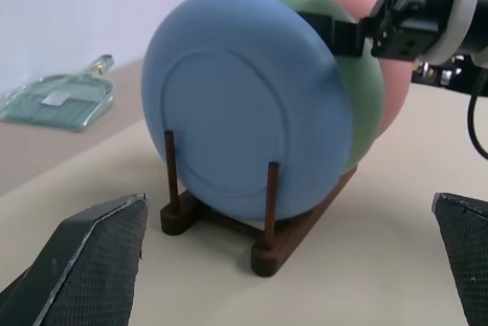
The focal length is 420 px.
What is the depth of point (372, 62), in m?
0.320
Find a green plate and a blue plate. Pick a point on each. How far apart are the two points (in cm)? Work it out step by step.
Green plate: at (361, 72), depth ≈ 31.5 cm
Blue plate: at (243, 80), depth ≈ 27.8 cm
Offset across the image ≈ 9.1 cm
Depth offset = 31.5 − 27.8 = 3.7 cm
Distance = √(offset across the image² + depth offset²) = √(9.1² + 3.7²) = 9.8 cm
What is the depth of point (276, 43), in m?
0.260
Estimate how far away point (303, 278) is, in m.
0.332
